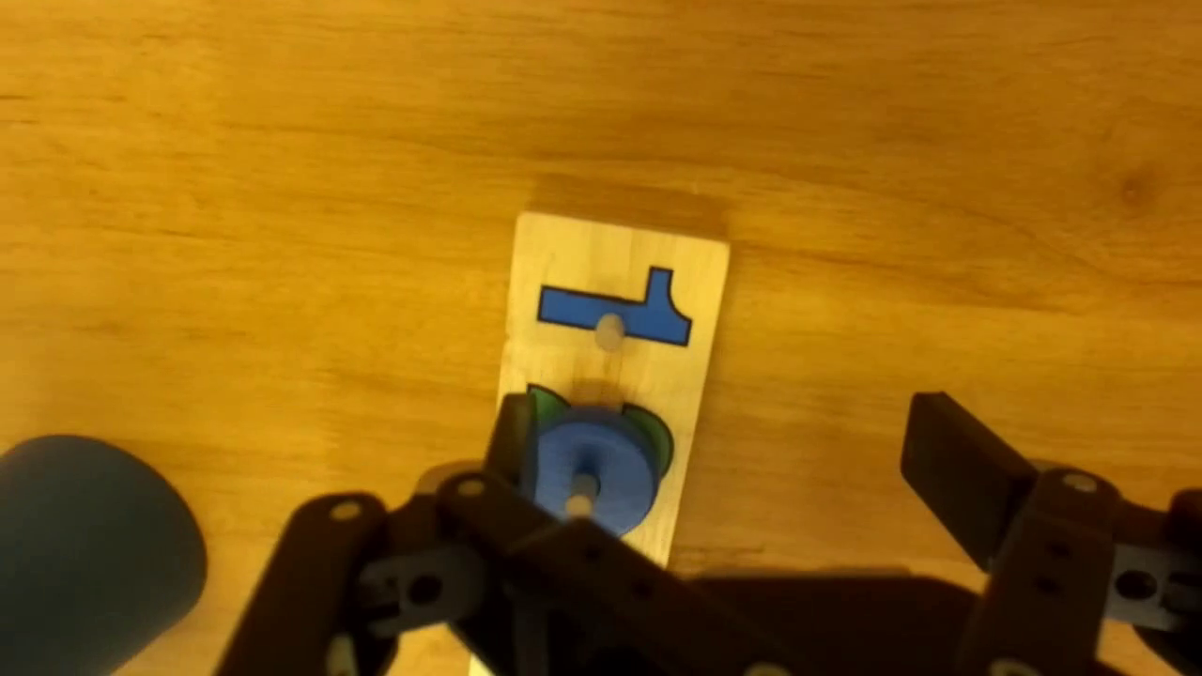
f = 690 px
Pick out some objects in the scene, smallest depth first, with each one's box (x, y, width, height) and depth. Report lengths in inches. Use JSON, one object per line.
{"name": "blue wooden disc", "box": [533, 407, 126, 128], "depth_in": 7.0}
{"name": "wooden peg board", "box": [499, 212, 230, 353], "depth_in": 7.3}
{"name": "dark cylinder", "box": [0, 436, 207, 239], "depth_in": 7.7}

